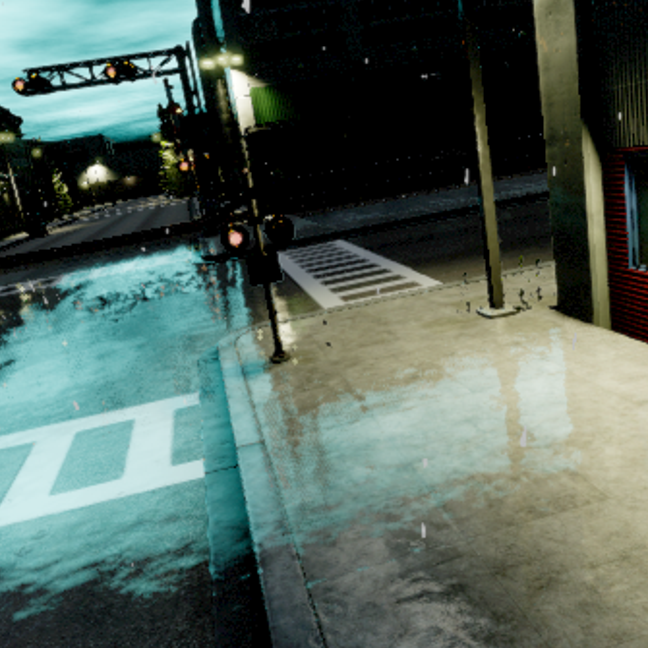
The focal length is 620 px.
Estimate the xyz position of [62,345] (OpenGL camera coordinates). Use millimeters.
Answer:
(-6073, -465, -14207)

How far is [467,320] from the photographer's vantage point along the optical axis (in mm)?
10234

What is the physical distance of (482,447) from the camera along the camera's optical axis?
6164 mm

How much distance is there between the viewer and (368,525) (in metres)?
5.23

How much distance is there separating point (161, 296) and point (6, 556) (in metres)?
12.5

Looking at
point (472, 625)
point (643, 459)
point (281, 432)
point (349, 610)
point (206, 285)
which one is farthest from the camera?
point (206, 285)

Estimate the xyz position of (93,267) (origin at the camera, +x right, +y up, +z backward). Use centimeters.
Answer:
(-1043, 258, -2755)

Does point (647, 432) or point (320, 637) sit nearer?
point (320, 637)

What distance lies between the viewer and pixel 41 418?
31.8 ft

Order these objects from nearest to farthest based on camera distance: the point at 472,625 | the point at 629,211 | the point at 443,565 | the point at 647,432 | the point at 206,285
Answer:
the point at 472,625 → the point at 443,565 → the point at 647,432 → the point at 629,211 → the point at 206,285

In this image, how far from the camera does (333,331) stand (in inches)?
426

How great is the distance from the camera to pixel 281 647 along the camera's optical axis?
4.07 metres

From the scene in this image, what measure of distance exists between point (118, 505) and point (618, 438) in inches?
201

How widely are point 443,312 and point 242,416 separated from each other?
461 centimetres

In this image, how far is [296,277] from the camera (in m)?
17.6

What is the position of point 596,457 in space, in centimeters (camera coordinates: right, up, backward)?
(243, -118, -568)

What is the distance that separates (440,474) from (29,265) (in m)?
30.7

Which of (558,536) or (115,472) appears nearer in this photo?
(558,536)

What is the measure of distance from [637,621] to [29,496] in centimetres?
631

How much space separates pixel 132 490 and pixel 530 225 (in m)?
16.2

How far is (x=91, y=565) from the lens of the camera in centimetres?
574

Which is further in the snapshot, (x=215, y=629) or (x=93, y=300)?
(x=93, y=300)

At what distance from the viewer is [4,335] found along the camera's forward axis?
53.5ft
